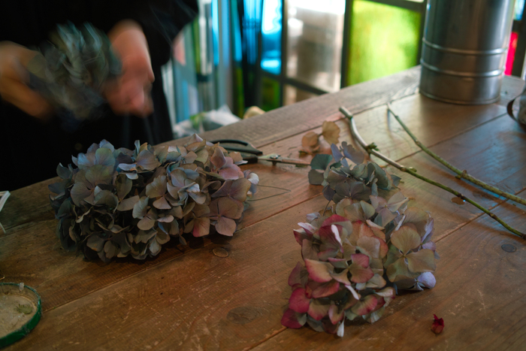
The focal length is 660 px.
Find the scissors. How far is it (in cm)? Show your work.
Position in the image: (255, 152)
Opposite edges: (210, 141), (307, 165)
Apparent size = sqrt((307 - 210)^2 + (165 - 141)^2) = 100 px
True size ≈ 14.1 cm
Distance = focal length * true size / apparent size = 660 * 14.1 / 100 = 93.1 cm
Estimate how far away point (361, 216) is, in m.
0.691
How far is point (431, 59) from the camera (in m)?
1.123
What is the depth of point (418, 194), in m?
0.846
